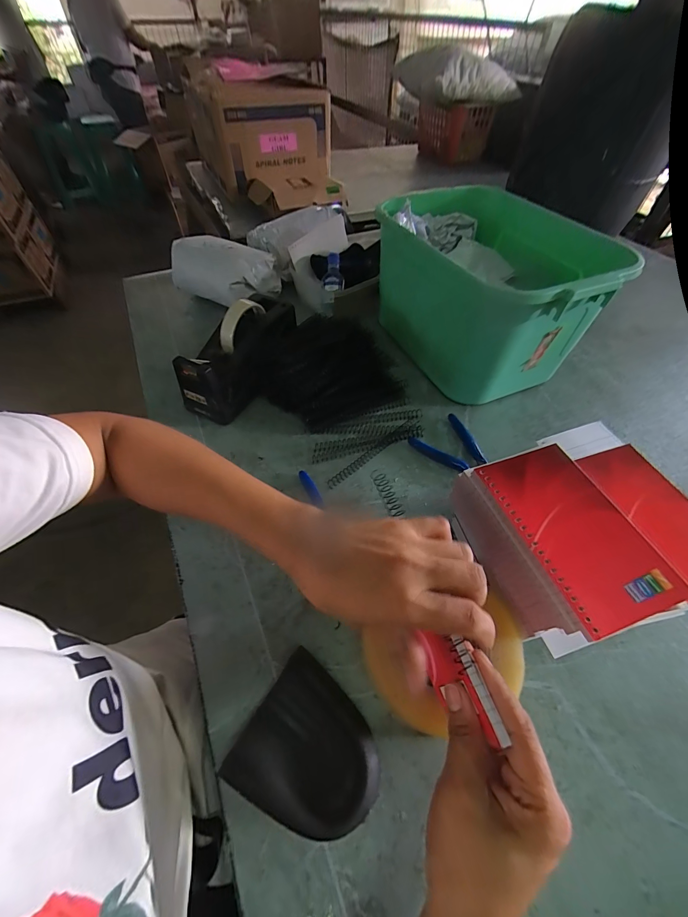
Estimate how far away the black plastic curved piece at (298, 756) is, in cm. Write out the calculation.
Edges: (343, 689), (262, 812)
Actual size ≈ 11.6 cm
Size in the image = √((343 - 262)² + (812 - 689)²) = 147 px
Focal length ≈ 340 px
Distance = focal length · actual size / size in the image = 340 · 11.6 / 147 = 26.8 cm
